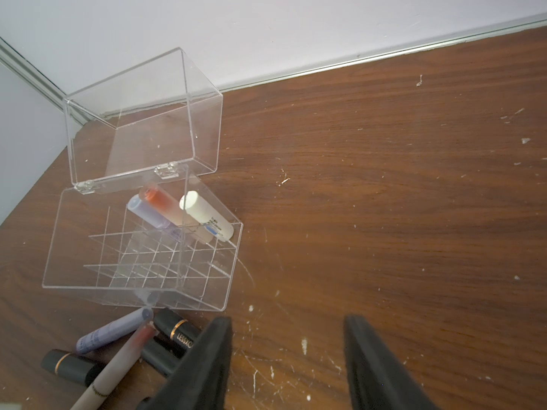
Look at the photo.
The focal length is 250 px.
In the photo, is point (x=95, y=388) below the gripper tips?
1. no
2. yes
2
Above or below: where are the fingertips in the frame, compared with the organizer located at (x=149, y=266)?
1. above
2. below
2
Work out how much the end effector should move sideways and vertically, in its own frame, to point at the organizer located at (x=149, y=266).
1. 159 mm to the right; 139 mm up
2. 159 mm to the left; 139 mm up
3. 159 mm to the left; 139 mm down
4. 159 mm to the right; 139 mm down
3
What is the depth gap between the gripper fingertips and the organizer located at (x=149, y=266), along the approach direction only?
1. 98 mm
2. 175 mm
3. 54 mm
2
